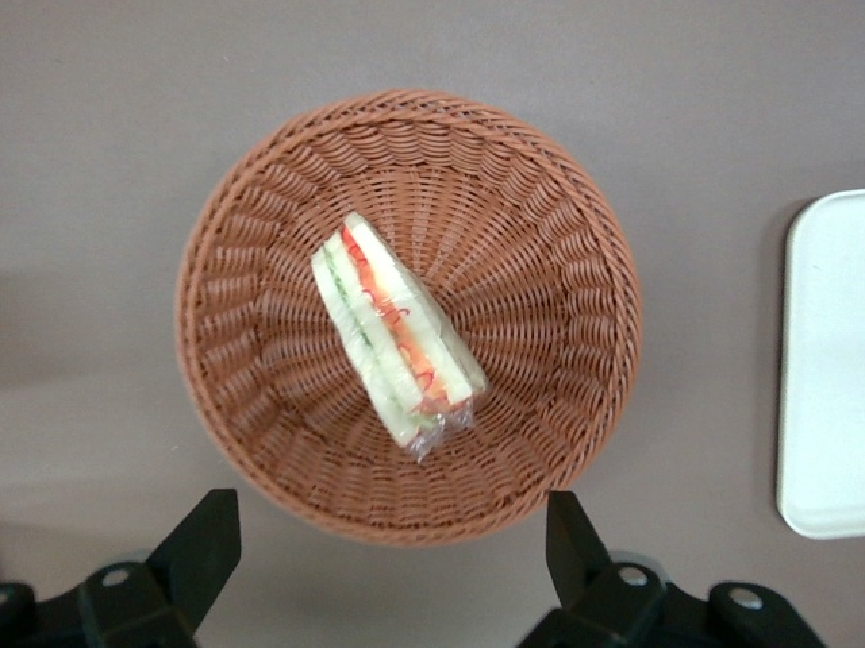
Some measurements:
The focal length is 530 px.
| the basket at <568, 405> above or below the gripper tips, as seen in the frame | above |
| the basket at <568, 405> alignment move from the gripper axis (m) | right by 0.105 and down by 0.032 |
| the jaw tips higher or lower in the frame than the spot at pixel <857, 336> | lower |
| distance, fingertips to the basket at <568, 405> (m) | 0.225 |
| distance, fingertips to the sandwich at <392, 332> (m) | 0.131 |
